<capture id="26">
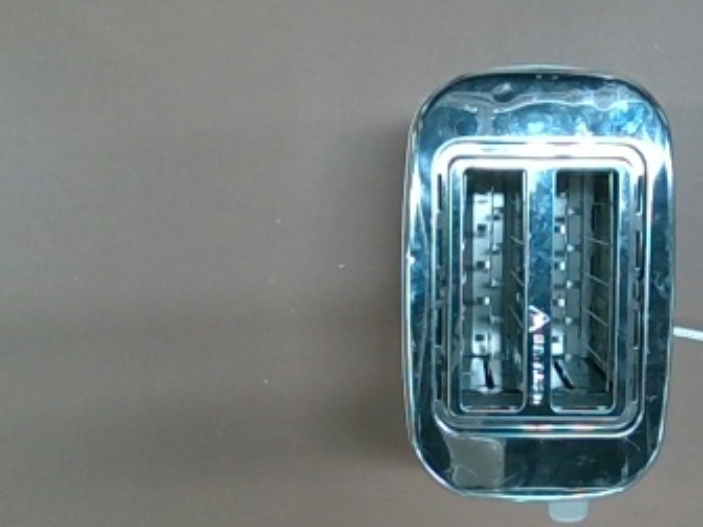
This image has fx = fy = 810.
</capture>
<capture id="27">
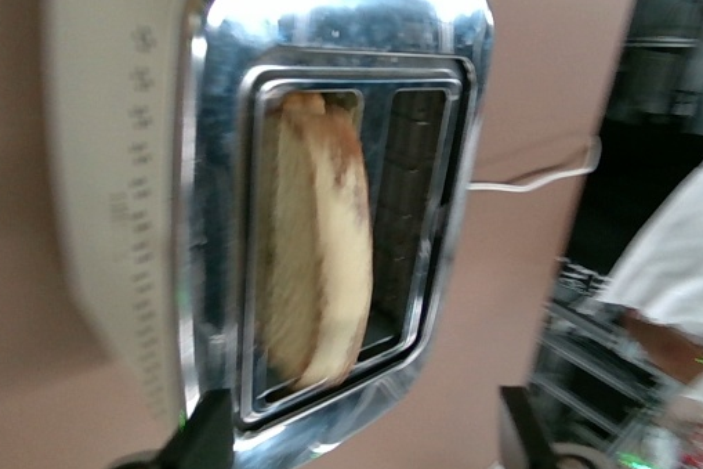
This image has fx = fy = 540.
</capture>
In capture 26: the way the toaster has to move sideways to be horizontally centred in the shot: left.
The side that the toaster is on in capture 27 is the left.
